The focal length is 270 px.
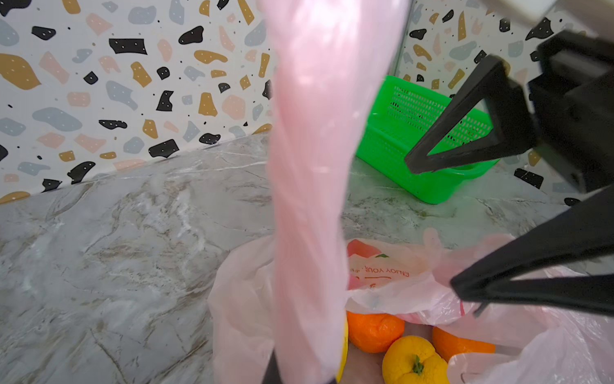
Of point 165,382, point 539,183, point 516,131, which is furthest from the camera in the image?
point 539,183

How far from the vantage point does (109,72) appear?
0.46 metres

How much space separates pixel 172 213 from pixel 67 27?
0.30 metres

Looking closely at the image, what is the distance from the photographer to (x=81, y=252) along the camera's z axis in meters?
0.39

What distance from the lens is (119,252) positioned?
39.8 cm

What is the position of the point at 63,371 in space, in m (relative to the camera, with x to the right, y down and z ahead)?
(-0.260, 0.177, 0.289)

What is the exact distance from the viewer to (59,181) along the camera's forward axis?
0.50 m

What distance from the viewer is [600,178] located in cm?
14.4

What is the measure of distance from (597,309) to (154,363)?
1.198 feet

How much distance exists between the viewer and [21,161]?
0.46 m

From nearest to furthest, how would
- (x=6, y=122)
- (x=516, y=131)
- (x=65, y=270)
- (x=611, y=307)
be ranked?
(x=611, y=307), (x=516, y=131), (x=65, y=270), (x=6, y=122)

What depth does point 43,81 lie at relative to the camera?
1.375 ft

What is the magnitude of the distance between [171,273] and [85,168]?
0.31 meters

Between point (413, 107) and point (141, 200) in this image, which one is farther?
point (413, 107)

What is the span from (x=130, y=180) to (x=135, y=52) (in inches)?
8.38

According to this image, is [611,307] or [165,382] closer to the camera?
[611,307]

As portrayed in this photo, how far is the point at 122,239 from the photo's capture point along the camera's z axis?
0.41m

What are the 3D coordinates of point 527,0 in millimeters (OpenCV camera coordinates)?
(72, -59, 92)

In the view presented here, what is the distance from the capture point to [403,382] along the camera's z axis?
0.881 ft

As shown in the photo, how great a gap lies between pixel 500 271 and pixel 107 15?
0.58 m

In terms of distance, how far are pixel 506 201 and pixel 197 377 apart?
58.4 centimetres

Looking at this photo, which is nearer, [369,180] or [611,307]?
[611,307]

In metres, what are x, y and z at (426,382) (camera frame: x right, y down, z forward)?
(0.113, 0.168, 0.264)
